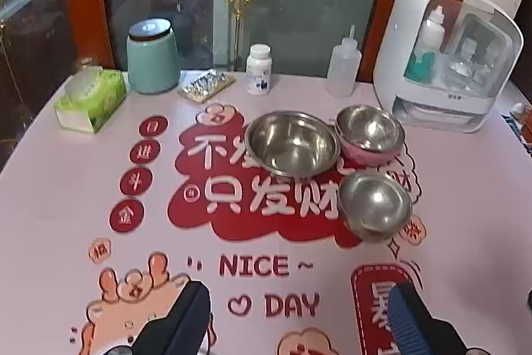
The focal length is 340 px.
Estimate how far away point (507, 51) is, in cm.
54.2
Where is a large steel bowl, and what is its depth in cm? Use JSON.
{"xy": [295, 146], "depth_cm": 59.3}
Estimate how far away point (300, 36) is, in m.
0.726
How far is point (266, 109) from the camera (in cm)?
66.5
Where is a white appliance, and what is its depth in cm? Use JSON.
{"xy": [451, 88], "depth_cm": 61.1}
